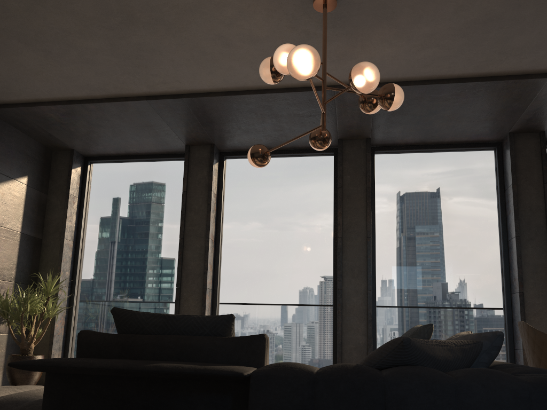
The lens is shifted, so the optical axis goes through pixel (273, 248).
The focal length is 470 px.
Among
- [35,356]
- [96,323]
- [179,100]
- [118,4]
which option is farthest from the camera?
[96,323]

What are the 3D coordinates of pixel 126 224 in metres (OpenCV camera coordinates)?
(-1.94, -0.31, 6.22)

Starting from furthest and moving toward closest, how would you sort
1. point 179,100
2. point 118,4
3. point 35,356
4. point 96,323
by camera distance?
point 96,323
point 35,356
point 179,100
point 118,4

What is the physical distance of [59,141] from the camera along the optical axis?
5.97 m

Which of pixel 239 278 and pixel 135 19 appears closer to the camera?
pixel 135 19

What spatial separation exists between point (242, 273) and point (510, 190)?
3233 millimetres

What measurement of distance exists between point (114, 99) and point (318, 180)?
253 centimetres

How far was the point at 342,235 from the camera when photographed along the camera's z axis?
5452 millimetres

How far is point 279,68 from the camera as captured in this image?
9.83 ft

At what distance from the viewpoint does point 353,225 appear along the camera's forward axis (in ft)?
17.9

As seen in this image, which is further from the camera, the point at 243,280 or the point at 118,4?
the point at 243,280

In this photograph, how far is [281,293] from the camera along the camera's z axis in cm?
571

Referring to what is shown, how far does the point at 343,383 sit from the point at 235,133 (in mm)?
4530

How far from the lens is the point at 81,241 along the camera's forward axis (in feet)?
20.6

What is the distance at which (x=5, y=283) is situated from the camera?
5434 millimetres

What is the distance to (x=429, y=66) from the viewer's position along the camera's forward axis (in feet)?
13.7

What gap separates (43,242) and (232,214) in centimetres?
246

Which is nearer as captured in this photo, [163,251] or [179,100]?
[179,100]

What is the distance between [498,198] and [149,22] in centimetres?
420

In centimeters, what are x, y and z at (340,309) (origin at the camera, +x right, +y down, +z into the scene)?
(75, 68, 528)

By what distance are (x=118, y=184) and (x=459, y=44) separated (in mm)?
4461

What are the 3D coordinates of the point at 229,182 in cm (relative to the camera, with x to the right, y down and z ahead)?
(-57, -85, 609)

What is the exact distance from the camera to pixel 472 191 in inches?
219
